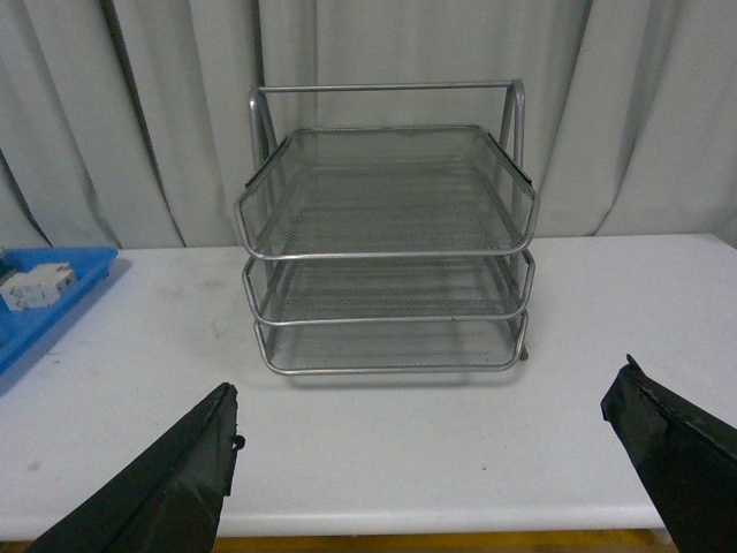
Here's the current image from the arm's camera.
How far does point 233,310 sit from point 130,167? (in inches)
10.6 in
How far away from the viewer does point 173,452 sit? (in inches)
3.0 in
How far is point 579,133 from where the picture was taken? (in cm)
63.4 cm
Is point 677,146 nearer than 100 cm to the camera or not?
yes
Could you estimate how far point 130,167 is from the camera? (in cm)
65.2 cm
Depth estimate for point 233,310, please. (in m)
0.589 m
